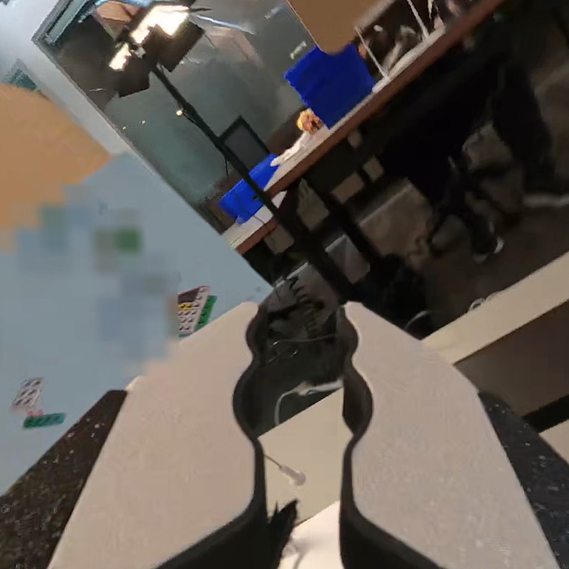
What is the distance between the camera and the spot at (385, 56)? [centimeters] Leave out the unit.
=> 149.5
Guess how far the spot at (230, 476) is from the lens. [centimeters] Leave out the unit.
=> 7.4
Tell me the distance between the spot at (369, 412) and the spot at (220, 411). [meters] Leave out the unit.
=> 0.028
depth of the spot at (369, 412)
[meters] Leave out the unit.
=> 0.087
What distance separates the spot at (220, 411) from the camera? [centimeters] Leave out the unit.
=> 8.8
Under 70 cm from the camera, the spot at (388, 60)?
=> No.
